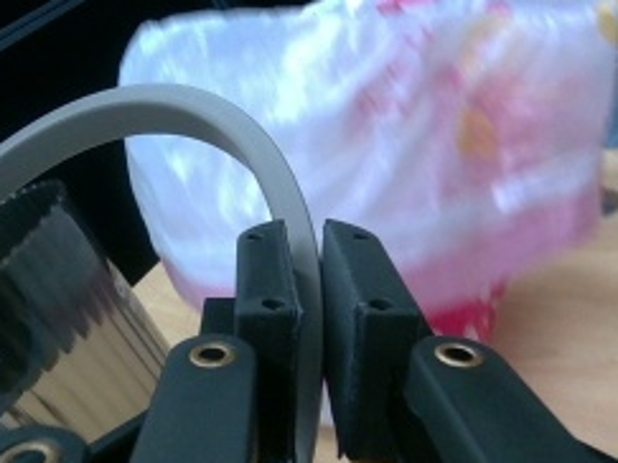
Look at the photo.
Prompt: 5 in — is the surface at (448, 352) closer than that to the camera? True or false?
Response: true

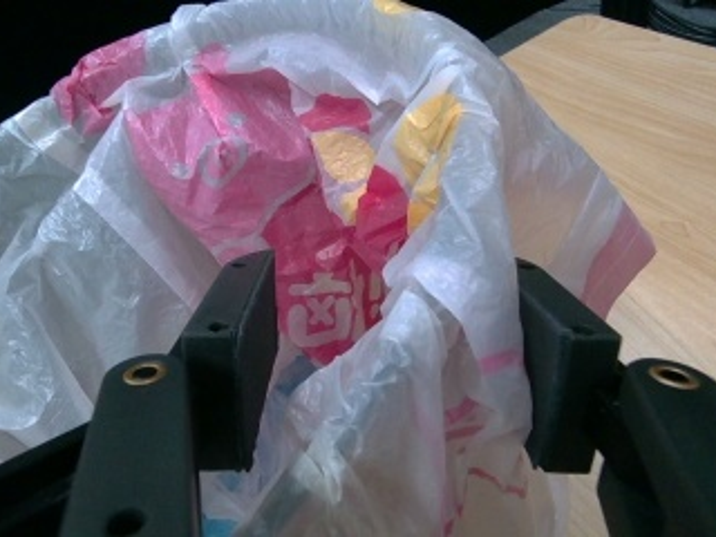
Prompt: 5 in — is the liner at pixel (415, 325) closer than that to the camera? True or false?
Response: true

